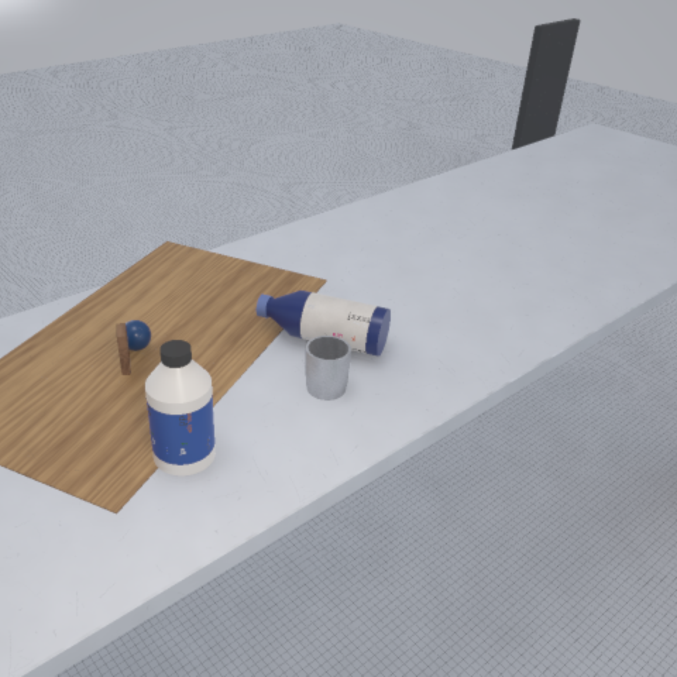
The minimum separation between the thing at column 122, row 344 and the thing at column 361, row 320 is 173 mm.
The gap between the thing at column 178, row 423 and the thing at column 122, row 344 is 129 mm.
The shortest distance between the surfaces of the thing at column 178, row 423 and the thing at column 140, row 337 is 162 mm.
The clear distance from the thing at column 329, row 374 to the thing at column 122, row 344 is 213 mm.
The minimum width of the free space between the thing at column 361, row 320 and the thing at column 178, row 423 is 204 mm.
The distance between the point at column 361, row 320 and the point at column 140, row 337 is 278 mm.
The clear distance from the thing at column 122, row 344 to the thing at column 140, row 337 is 9 mm.
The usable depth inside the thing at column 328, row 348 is 55 mm.
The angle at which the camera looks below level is 34°.
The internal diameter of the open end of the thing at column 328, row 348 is 47 mm.
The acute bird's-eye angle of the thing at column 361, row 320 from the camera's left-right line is 18°.
